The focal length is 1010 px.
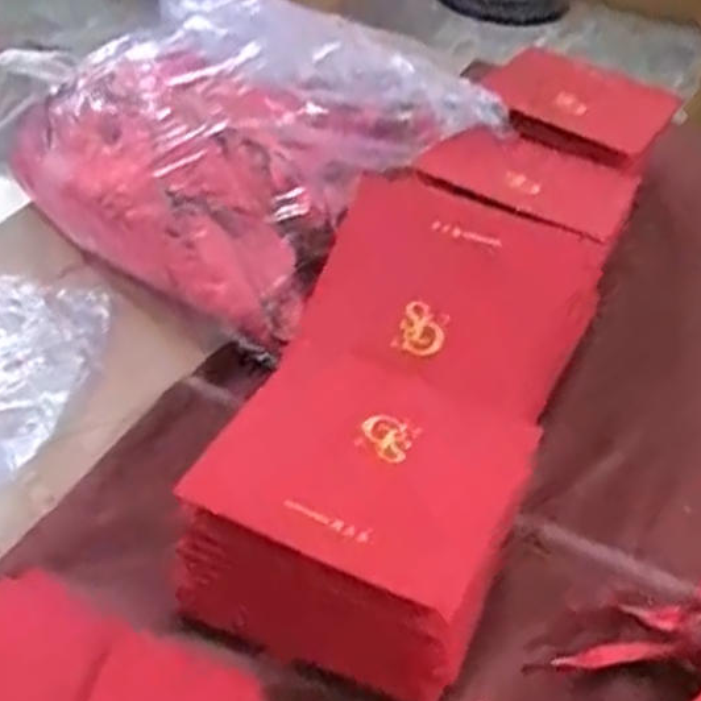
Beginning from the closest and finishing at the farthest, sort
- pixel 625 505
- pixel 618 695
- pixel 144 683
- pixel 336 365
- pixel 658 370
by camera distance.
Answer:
pixel 144 683 → pixel 618 695 → pixel 336 365 → pixel 625 505 → pixel 658 370

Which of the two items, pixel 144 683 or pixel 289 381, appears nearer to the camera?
pixel 144 683

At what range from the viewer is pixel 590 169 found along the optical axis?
771 millimetres

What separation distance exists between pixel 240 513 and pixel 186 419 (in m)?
0.160

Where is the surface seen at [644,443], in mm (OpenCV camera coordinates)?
(193, 62, 676)

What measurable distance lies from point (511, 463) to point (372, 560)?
101mm

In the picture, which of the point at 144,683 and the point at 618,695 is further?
the point at 618,695

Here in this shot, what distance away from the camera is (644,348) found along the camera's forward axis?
2.342 feet

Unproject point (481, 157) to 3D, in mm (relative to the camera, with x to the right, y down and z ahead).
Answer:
(93, -138, 743)

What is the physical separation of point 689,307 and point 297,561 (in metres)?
0.406

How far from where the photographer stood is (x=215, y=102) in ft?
2.094

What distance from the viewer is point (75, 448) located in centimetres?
58.2

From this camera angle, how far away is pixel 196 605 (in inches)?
19.61

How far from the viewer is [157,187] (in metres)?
0.636

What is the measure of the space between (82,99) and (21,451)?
25.0 centimetres

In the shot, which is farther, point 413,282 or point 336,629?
point 413,282

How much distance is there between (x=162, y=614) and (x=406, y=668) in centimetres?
13.3

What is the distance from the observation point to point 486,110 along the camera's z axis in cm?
76.9

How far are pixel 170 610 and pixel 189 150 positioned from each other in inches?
11.43

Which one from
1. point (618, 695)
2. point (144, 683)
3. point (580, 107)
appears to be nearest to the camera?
point (144, 683)

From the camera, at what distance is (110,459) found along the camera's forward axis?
575 millimetres

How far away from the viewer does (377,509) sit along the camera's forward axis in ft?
1.571

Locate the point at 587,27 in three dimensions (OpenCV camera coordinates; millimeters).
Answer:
(625, -856, 2783)
